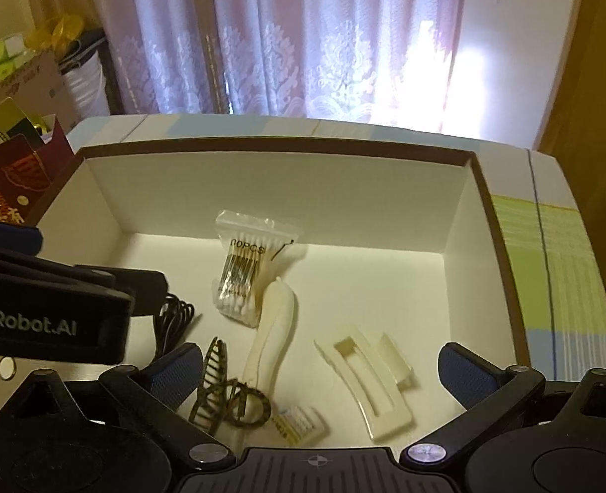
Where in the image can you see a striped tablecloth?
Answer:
x=546, y=251
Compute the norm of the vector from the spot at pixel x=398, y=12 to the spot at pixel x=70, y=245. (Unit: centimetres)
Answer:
118.0 cm.
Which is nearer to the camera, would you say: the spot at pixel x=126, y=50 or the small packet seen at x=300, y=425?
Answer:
The small packet seen at x=300, y=425.
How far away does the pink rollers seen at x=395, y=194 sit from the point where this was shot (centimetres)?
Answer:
Not found.
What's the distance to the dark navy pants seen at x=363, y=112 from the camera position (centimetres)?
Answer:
Not in view.
